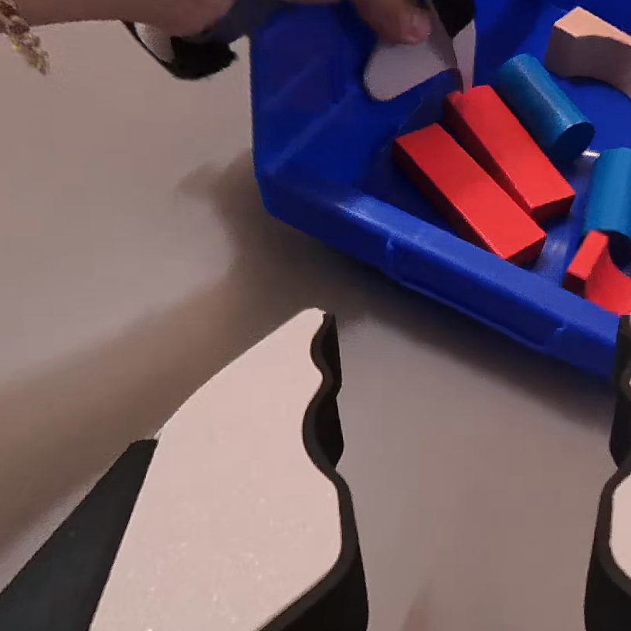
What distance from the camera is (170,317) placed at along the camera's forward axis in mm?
295

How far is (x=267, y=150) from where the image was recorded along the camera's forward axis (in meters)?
0.27

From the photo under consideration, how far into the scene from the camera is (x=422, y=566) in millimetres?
227

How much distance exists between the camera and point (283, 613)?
6.8cm

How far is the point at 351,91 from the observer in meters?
0.30

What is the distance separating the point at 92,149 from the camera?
352mm

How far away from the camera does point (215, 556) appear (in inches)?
3.04

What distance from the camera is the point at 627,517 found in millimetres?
69
